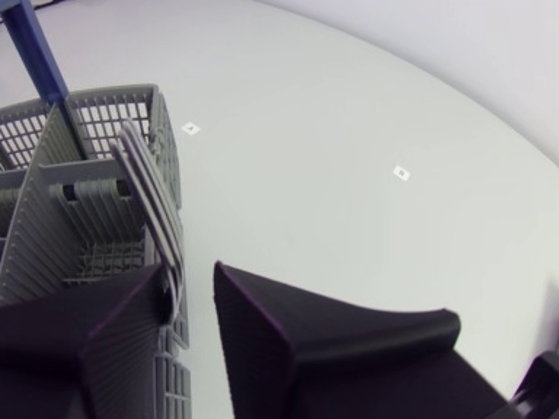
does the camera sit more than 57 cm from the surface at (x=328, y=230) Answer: Nope
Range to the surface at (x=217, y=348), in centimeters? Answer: That's 22.0 cm.
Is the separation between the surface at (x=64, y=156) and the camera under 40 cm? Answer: Yep
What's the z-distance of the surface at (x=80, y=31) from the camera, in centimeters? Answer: I'd estimate 48.1 cm.
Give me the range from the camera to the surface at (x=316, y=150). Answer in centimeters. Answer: Estimated at 34.5 cm.
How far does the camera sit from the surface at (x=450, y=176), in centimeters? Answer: Roughly 35.1 cm from the viewpoint.
